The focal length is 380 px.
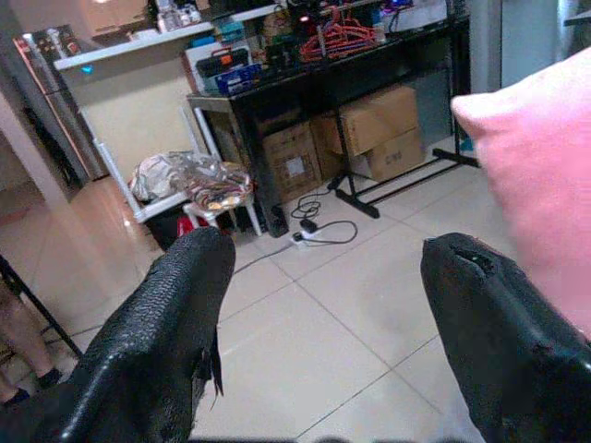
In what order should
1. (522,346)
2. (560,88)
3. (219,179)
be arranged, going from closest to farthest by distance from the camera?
1. (522,346)
2. (560,88)
3. (219,179)

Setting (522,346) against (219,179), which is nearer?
(522,346)

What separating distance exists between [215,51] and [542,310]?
2054mm

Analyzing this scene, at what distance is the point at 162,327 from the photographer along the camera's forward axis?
6.2 cm

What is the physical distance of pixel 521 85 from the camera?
1.169 feet

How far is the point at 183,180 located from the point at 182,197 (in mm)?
174

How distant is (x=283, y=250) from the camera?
1.67 metres

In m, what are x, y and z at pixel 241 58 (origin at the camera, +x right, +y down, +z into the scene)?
(-0.296, -0.814, 1.864)

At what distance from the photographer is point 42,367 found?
121.0 cm

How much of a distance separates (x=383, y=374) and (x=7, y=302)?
1.14 meters

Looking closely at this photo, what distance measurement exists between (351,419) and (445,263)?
39.23 inches

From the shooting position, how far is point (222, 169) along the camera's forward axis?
62.42 inches

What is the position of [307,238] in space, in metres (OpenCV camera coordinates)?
(0.031, 0.074, 1.651)

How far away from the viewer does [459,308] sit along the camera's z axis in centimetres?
8.2

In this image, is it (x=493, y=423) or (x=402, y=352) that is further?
(x=402, y=352)

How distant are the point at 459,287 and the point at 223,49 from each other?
205.2 cm

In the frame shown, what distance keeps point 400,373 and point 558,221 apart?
2.660 ft

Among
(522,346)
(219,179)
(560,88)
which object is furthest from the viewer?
(219,179)

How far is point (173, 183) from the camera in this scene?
5.961 ft

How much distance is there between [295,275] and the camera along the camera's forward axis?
149.3 centimetres

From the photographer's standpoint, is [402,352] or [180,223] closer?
[402,352]

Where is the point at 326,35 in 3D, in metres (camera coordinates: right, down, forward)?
(0.107, -0.785, 1.576)

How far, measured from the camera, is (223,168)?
1589 millimetres
